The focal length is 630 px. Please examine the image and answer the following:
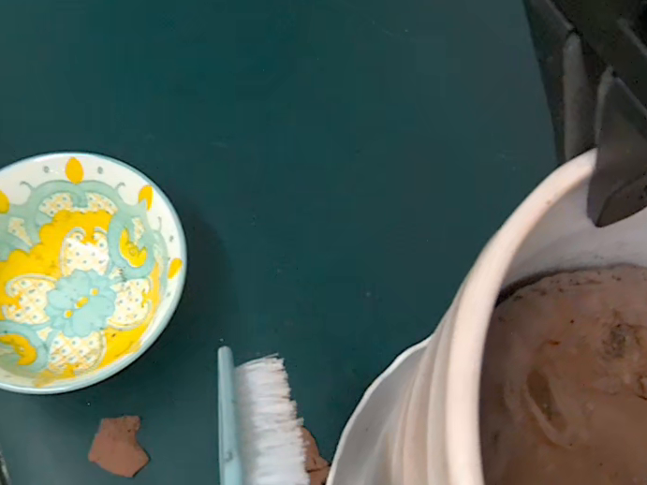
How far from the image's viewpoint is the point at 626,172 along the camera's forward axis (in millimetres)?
184

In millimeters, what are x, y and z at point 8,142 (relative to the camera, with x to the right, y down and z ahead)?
(-205, -61, 388)

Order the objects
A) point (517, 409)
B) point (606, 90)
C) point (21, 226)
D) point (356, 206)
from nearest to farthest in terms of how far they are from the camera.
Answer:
1. point (606, 90)
2. point (517, 409)
3. point (21, 226)
4. point (356, 206)

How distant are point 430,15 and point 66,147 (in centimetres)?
27.3

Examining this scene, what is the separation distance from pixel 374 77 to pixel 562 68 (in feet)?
0.898

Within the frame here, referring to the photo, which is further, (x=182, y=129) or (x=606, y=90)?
(x=182, y=129)

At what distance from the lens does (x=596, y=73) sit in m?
0.183

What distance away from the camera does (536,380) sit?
0.720 ft

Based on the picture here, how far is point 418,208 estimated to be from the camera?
1.317 ft

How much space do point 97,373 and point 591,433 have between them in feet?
0.631

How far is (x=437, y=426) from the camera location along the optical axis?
15.7 centimetres

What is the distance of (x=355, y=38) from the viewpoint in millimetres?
469

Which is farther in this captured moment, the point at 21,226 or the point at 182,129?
the point at 182,129

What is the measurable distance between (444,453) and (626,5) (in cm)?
9.9

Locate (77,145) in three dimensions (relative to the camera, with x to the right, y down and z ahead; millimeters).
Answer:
(-160, -58, 393)

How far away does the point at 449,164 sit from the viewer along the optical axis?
0.422 meters

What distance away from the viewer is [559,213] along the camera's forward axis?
20.1 centimetres

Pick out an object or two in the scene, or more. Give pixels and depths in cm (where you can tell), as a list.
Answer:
- yellow patterned plate (56,272): 33.8 cm
- brush (272,474)
